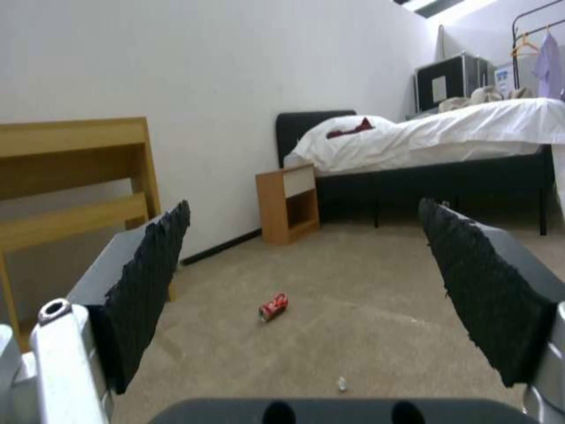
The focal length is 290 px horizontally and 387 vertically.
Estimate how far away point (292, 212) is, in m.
2.59
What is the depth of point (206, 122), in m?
2.40
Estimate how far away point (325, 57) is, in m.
3.48
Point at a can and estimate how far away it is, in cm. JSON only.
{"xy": [273, 307], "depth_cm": 125.7}
